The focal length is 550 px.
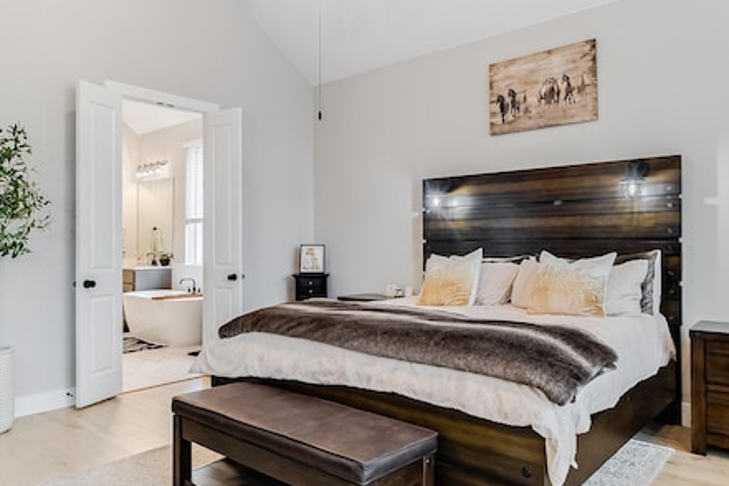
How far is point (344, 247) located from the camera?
581 centimetres

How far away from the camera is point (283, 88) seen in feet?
19.0

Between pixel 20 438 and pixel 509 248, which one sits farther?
pixel 509 248

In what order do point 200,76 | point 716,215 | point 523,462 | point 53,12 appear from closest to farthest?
point 523,462, point 716,215, point 53,12, point 200,76

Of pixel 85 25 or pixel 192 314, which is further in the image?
pixel 192 314

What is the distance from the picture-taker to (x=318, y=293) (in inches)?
228

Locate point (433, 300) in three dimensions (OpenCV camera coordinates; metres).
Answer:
(0.49, 0.39, 3.87)

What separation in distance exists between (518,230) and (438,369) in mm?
2230

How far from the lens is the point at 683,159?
357 centimetres

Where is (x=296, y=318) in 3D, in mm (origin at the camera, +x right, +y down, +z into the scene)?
(-367, 408, 3089)

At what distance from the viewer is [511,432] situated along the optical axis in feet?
6.88

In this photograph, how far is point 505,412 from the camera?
6.85ft

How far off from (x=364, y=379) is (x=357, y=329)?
265 mm

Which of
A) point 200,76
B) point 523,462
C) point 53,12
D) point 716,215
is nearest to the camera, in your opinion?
point 523,462

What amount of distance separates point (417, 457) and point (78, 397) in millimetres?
3002

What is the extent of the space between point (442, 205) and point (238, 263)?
6.11 feet

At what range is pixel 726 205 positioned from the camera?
3.40 meters

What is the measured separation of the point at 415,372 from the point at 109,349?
2.91 metres

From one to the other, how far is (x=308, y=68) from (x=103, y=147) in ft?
7.82

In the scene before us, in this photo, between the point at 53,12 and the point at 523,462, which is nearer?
the point at 523,462

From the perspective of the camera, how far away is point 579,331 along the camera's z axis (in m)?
2.53

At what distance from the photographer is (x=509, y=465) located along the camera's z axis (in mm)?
2100

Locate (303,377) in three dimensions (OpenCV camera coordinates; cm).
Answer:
(-30, 67, 285)
